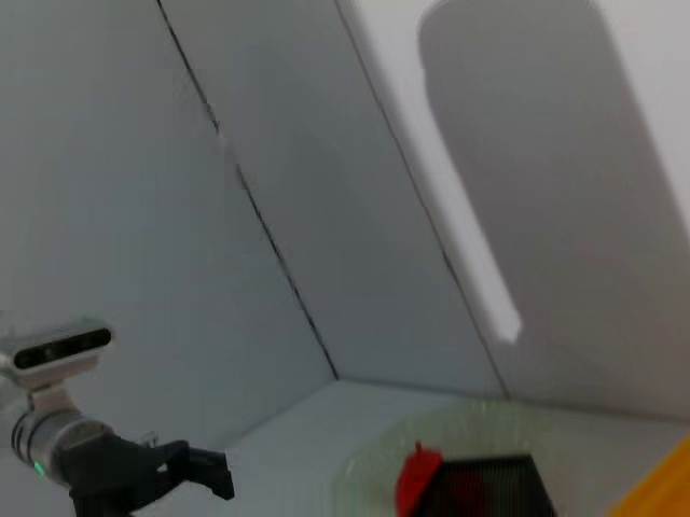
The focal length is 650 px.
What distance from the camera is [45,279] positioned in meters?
0.92

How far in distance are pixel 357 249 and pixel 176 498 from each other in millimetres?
428

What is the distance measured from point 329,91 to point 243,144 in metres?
0.27

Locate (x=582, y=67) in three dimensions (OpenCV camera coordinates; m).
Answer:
(0.186, -0.156, 0.532)

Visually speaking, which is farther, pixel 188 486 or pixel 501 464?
pixel 188 486

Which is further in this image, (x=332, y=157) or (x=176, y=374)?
(x=176, y=374)

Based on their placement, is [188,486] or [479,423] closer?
[479,423]

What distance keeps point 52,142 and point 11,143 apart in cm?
5.2

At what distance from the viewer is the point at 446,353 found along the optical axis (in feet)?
2.79

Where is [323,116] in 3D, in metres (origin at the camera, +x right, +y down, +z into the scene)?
(-0.036, -0.182, 0.827)

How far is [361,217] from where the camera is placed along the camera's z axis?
86.0 cm

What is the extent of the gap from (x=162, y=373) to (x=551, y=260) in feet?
2.04

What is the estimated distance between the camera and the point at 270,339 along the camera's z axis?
3.546 feet

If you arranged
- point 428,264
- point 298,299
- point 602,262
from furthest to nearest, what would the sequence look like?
point 298,299, point 428,264, point 602,262

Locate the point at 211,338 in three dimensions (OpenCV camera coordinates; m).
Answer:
(-0.222, 0.125, 1.035)

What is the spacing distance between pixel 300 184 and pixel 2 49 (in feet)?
1.49

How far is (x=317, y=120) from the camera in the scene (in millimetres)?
843

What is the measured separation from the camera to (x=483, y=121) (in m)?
0.63

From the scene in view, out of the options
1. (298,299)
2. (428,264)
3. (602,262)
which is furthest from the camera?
(298,299)

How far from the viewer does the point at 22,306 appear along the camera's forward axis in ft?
2.98

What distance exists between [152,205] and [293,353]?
33.3cm

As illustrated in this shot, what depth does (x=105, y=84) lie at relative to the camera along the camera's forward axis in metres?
0.98

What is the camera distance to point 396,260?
843 millimetres
